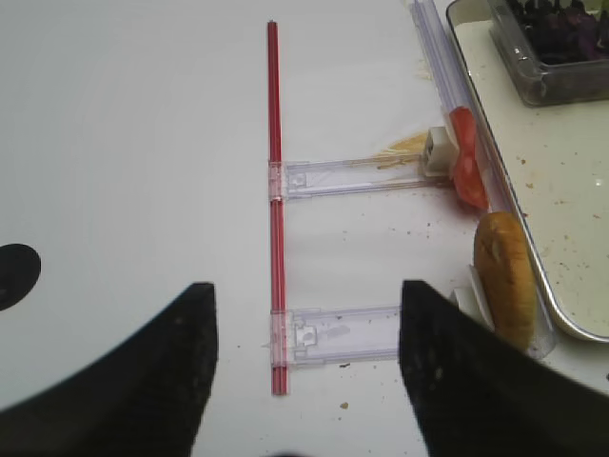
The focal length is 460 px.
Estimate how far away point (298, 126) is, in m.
0.409
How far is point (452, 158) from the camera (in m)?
0.345
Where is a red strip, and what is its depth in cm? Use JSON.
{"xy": [278, 273], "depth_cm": 33.4}
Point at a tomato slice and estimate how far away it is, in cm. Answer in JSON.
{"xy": [466, 175], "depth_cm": 33.3}
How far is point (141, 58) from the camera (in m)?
0.462
